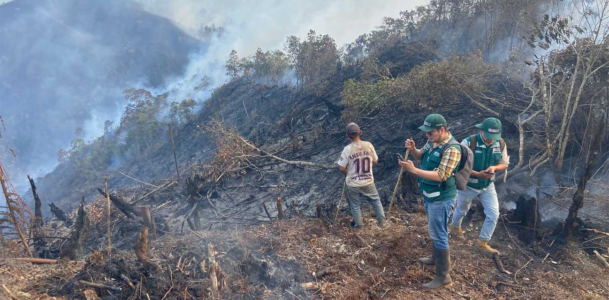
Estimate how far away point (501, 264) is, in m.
3.576
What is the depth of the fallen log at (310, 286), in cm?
333.8
